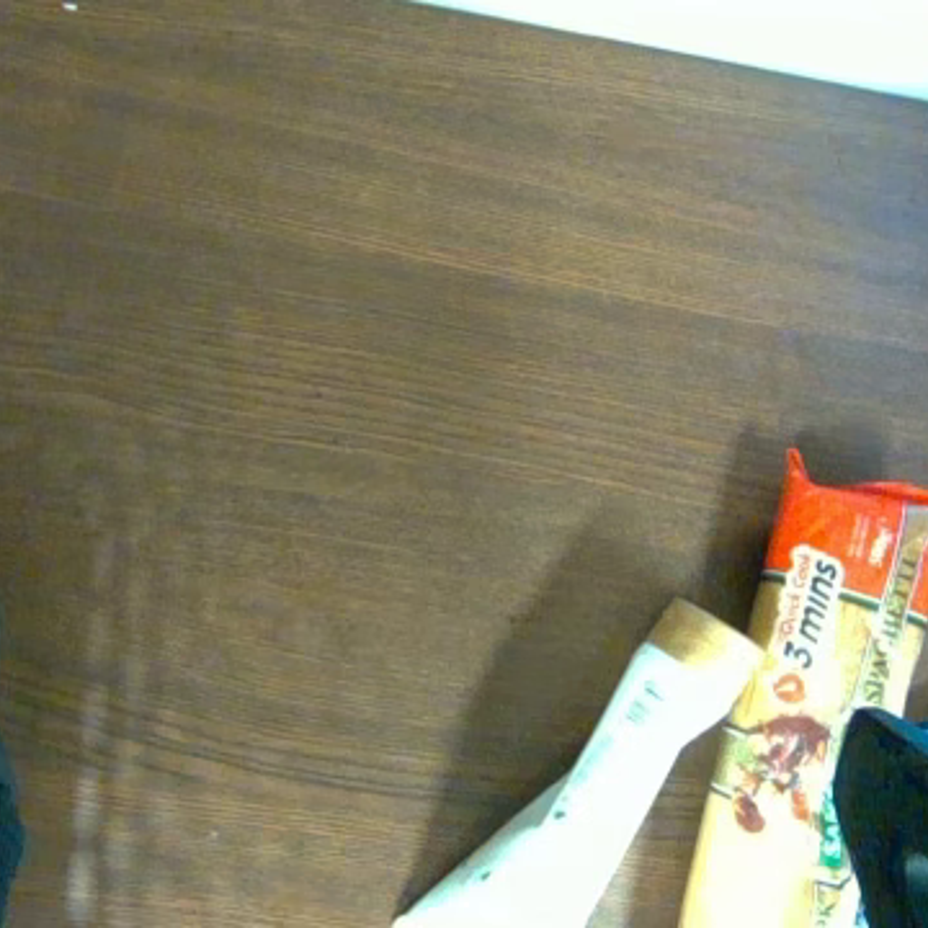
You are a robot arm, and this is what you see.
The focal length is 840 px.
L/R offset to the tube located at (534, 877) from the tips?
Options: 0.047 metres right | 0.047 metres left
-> 0.047 metres right
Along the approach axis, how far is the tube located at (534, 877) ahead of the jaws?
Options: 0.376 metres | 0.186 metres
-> 0.186 metres
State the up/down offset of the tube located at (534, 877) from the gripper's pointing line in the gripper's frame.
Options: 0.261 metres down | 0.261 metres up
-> 0.261 metres down
